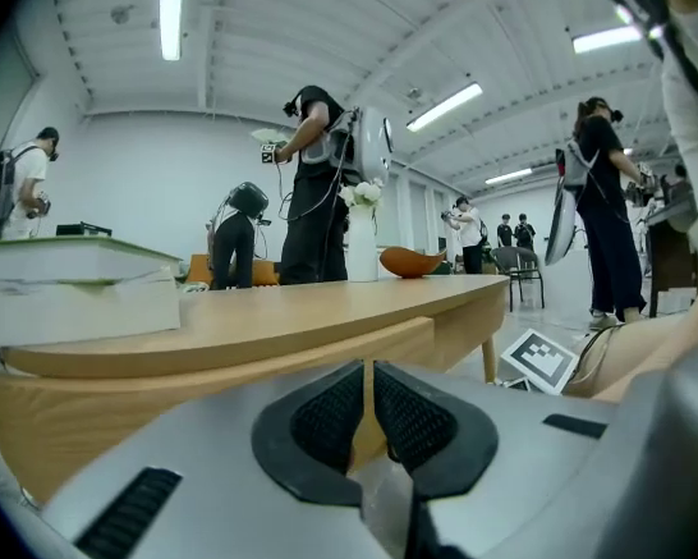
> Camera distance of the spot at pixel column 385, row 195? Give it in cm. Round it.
365 centimetres.
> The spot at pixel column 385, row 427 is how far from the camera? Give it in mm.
Roughly 95 millimetres from the viewpoint.
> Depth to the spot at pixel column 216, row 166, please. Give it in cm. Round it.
Roughly 202 centimetres.
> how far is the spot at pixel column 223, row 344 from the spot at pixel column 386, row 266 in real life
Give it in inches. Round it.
About 21 inches.
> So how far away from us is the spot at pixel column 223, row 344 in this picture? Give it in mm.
I'd say 101 millimetres.
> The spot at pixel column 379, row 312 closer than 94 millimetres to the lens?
no
